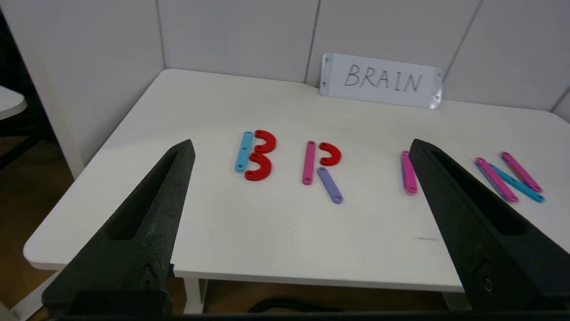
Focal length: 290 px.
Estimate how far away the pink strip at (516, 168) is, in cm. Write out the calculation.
True span ≈ 11.9 cm
Endpoints: (501, 152), (538, 191)
Span in pixels = √((538 - 501)² + (191 - 152)²) = 54 px
Depth = focal length × true span / span in pixels = 290 × 11.9 / 54 = 63.9 cm
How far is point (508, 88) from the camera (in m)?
0.854
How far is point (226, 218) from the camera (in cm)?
42.9
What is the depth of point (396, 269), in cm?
39.5
